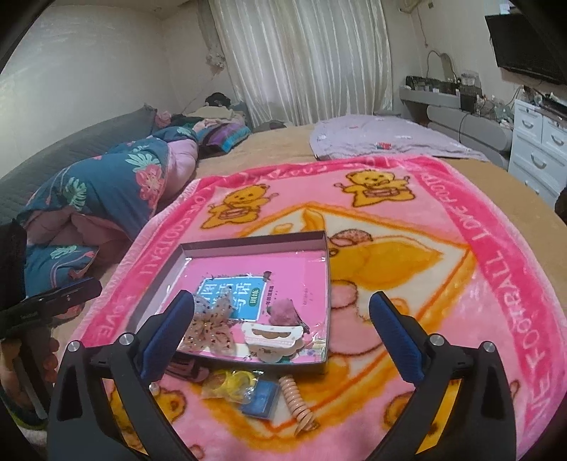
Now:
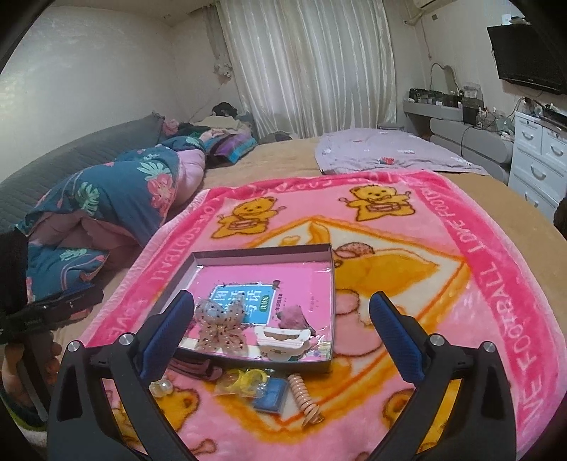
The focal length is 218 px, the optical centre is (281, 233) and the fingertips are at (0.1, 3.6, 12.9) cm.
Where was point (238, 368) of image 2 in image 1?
[225, 369]
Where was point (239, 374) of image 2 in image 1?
[226, 375]
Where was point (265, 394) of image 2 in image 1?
[253, 399]
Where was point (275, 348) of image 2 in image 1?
[264, 347]
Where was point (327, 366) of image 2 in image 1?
[322, 367]
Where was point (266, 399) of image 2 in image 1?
[254, 404]
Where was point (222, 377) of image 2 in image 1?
[208, 378]
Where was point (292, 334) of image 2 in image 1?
[283, 332]
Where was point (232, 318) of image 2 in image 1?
[218, 314]
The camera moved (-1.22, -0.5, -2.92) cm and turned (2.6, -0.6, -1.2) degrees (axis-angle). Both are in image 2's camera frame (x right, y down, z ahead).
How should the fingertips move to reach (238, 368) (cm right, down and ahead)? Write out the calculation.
Same point in image 1: (225, 369)
Lens distortion: too large to triangulate
Estimated depth ≈ 23.8 cm
Right of the camera ≈ -5.5 cm
Down from the camera ≈ 17.4 cm
From the fingertips = (right, down, depth) − fingertips = (-5.5, 17.4, 23.8) − (0.1, 3.6, 12.9) = (-5.6, 13.8, 10.9) cm
Between the fingers? no
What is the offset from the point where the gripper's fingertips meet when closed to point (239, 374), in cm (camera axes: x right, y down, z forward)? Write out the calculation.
Same point in image 1: (226, 375)
Lens distortion: too large to triangulate
Estimated depth ≈ 22.9 cm
Right of the camera ≈ -5.3 cm
Down from the camera ≈ 17.8 cm
From the fingertips = (right, down, depth) − fingertips = (-5.3, 17.8, 22.9) − (0.1, 3.6, 12.9) = (-5.4, 14.2, 10.0) cm
Between the fingers? no
